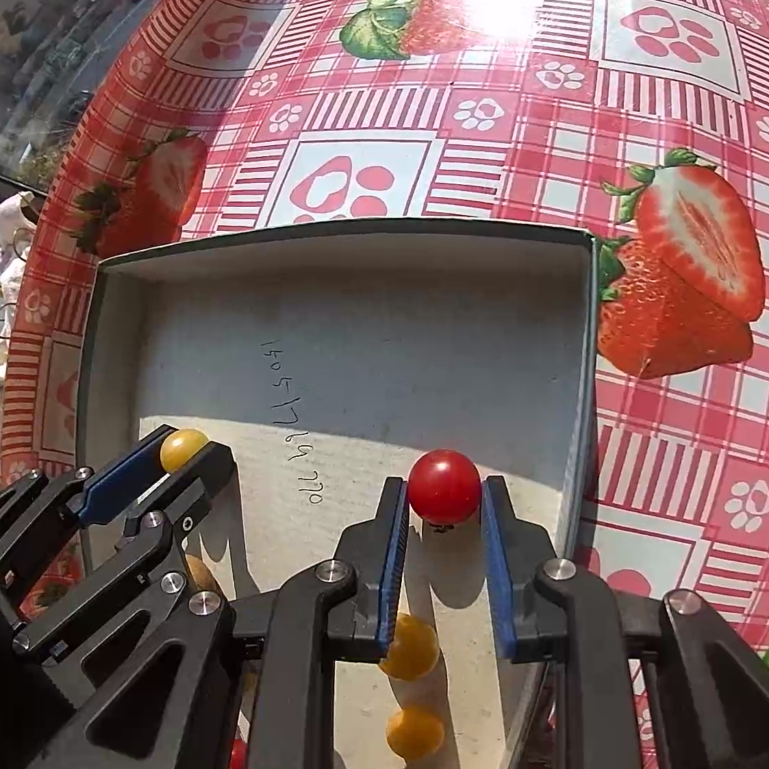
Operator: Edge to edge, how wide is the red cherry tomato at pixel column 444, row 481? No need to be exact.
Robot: 20mm.
